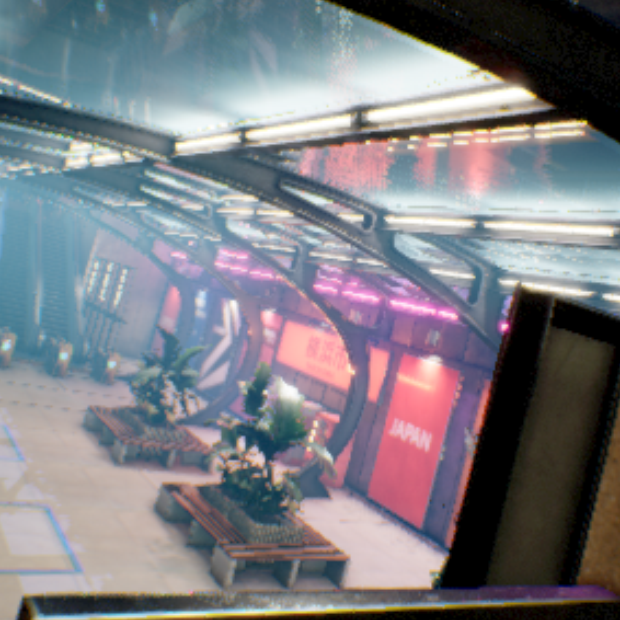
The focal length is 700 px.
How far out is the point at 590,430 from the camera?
2.88 m

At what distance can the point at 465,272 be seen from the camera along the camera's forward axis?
13.8 meters

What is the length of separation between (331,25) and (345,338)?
1214 cm

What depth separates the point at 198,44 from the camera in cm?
3189

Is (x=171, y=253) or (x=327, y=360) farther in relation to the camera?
(x=171, y=253)

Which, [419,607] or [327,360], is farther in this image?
[327,360]

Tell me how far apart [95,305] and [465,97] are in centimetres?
3309

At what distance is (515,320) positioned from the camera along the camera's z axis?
2550 millimetres

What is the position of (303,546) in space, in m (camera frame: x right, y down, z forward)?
(-0.05, 4.64, 14.22)

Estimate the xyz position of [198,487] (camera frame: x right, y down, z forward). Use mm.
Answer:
(-2445, 4000, 16556)

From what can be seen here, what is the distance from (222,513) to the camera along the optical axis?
593 inches

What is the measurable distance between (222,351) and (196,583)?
1909cm

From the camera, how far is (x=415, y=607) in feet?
3.79

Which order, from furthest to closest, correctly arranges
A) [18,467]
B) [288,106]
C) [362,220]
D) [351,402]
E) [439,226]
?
[288,106] > [351,402] > [18,467] > [362,220] > [439,226]

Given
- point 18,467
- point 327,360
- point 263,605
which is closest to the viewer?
point 263,605

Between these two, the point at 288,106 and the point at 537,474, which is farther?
the point at 288,106

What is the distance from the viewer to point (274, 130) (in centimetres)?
707

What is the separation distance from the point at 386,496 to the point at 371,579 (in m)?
5.29

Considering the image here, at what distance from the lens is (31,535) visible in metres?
13.4

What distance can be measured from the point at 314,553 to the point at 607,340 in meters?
12.1

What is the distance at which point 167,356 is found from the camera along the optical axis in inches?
872

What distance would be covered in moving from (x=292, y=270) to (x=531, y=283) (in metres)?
8.08

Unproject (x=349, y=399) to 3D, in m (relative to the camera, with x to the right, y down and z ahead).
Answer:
(1.25, 2.57, 20.60)
